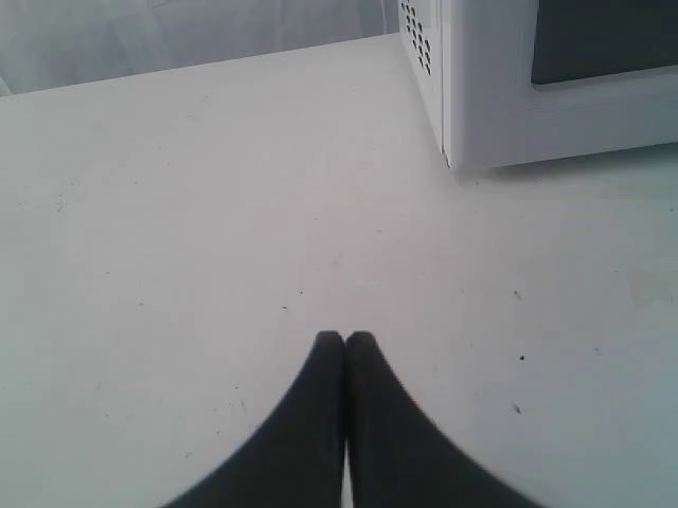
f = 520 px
(1) Which is nearer in depth, the white table at [158, 212] or the microwave at [498, 118]?
Solution: microwave
(2) Which is nearer in depth, the spot at [183, 471] or the spot at [277, 296]?
Solution: spot at [183, 471]
(3) Which is nearer in depth, the spot at [487, 48] or the spot at [530, 436]?
Solution: spot at [530, 436]
